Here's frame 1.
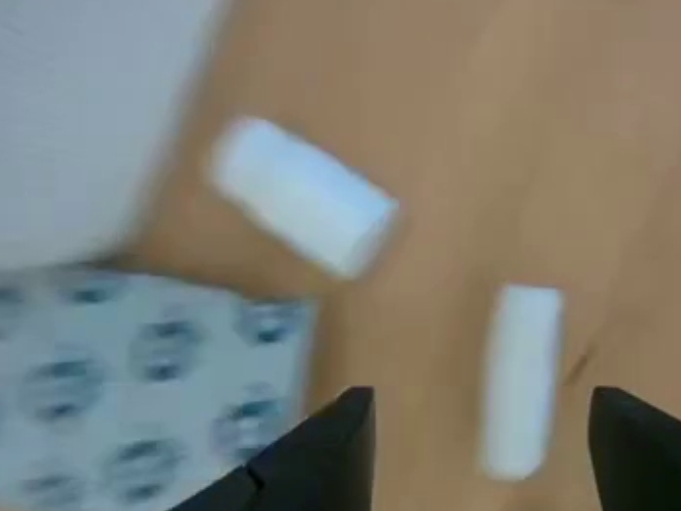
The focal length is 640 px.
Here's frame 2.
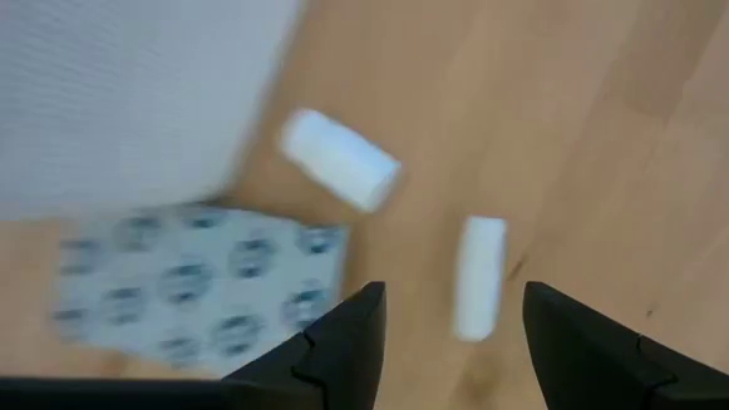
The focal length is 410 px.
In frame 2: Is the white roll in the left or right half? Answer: right
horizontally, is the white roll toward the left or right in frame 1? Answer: right
